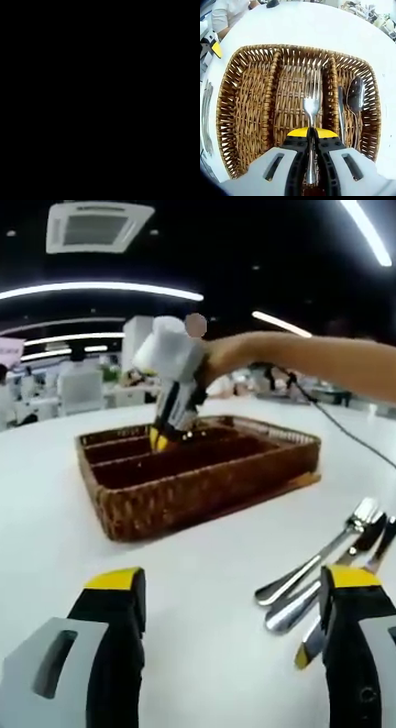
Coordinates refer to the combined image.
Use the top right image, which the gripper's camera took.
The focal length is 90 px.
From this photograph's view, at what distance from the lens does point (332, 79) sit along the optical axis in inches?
4.12

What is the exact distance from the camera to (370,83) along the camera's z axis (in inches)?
4.33

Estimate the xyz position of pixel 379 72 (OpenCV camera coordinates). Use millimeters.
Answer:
(233, -69, 159)

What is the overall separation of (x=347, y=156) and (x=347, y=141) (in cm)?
8.7

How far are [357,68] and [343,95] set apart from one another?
0.06 meters

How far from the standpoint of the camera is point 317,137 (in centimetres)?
8.5

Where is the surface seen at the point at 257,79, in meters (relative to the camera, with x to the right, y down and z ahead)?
(-0.074, -0.031, 0.142)

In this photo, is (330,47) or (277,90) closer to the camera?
(277,90)

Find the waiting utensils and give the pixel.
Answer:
(206,118)

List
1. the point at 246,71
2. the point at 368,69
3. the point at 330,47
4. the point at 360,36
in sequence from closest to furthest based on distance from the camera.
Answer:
the point at 368,69, the point at 246,71, the point at 330,47, the point at 360,36

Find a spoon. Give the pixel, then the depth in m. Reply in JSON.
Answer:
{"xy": [355, 98], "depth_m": 0.119}

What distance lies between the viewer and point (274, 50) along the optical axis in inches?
4.61

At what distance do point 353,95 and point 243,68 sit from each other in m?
0.21

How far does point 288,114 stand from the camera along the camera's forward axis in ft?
0.43

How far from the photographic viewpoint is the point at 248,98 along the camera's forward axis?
0.444 feet

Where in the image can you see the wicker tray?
(228, 118)

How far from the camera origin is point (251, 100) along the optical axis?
13.6cm

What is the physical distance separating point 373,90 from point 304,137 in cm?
13.2

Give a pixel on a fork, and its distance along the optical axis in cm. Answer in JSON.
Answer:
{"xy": [311, 102], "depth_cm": 13.2}

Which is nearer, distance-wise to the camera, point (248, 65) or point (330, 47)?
point (248, 65)

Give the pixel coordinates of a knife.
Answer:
(340, 110)

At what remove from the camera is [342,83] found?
0.449 feet
